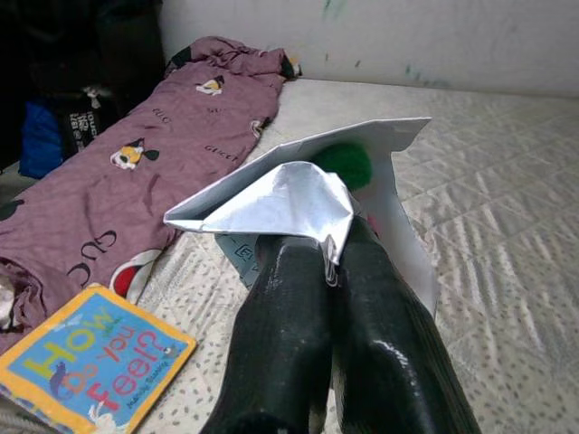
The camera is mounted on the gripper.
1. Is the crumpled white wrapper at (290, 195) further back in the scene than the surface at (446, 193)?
no
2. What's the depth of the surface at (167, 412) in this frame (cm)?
Maybe 44.0 centimeters.
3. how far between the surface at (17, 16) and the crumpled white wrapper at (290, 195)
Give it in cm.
~136.7 centimeters
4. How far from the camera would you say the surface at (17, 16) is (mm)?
Roughly 1062 millimeters from the viewpoint.
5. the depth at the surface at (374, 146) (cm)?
Around 13.2 centimeters.
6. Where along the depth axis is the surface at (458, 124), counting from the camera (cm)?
Roughly 108.3 centimeters from the viewpoint.
